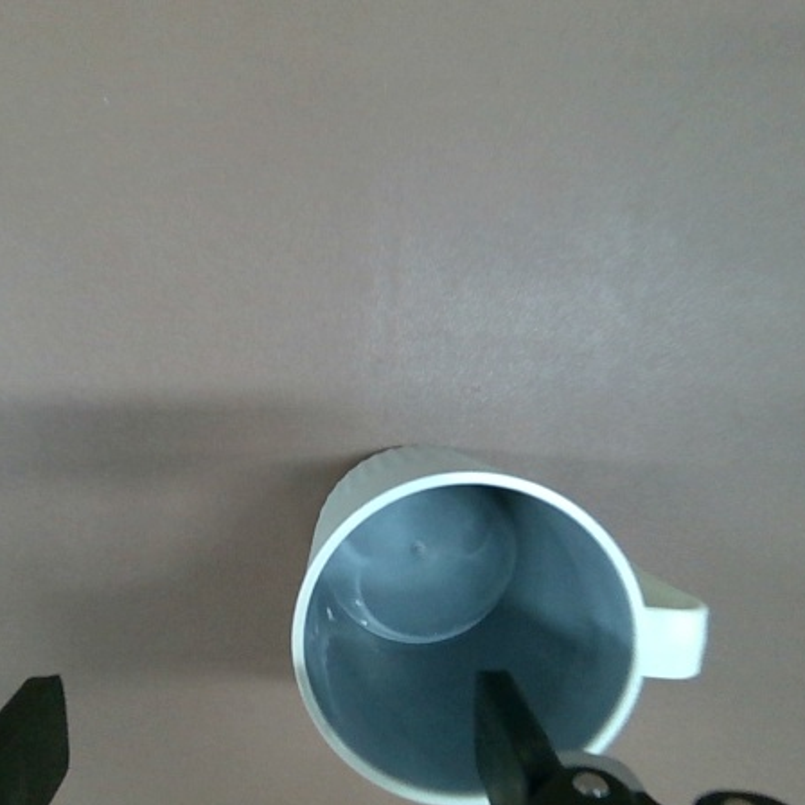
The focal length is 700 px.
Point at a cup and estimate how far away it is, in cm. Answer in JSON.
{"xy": [453, 566], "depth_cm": 24.4}
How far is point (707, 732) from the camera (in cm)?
25.1
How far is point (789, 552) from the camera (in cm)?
24.6
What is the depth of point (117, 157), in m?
0.244
